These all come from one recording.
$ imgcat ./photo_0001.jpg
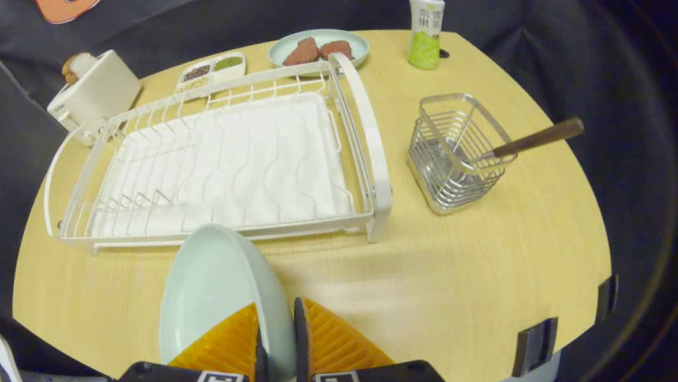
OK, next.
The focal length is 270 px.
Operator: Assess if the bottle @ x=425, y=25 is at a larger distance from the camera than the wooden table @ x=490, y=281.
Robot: Yep
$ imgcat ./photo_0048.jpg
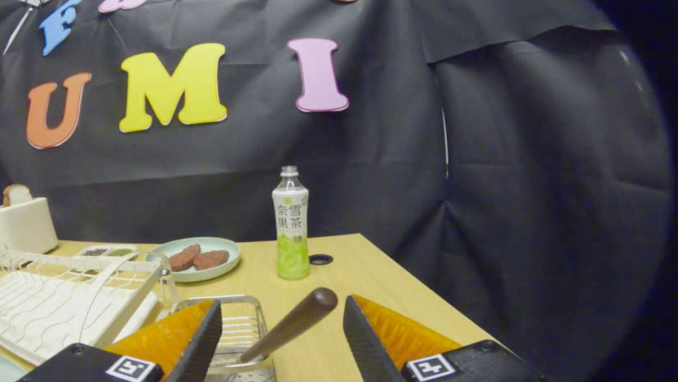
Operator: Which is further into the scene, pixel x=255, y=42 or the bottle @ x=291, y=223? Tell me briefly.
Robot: Pixel x=255, y=42 is further away.
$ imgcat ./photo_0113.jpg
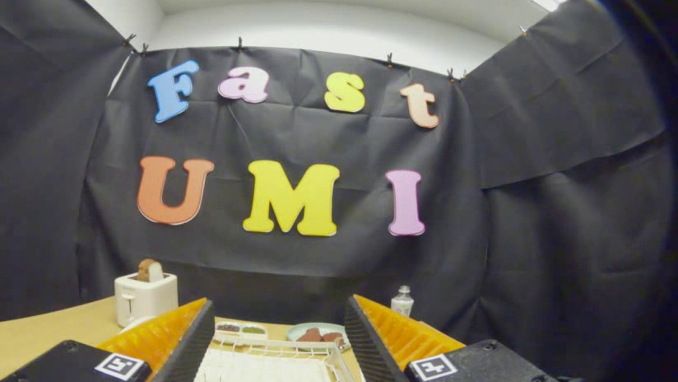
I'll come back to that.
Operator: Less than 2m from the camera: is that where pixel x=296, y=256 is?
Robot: Yep
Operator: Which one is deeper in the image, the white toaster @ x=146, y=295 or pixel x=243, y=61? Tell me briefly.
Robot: Pixel x=243, y=61 sits farther back.
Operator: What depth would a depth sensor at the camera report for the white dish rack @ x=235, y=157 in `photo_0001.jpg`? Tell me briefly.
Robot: The white dish rack @ x=235, y=157 in `photo_0001.jpg` sits about 0.324m away.
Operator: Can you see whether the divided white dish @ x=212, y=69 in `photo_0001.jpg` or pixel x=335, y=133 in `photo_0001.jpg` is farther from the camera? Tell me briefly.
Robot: I think the divided white dish @ x=212, y=69 in `photo_0001.jpg`.
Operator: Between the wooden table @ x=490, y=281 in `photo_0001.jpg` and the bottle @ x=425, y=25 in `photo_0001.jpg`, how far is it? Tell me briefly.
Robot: About 0.443m.
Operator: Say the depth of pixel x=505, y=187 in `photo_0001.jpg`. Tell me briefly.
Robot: Maybe 0.296m.
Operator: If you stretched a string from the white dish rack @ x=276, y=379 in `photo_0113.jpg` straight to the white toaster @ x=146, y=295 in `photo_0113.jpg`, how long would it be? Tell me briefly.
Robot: Estimated: 0.370m.
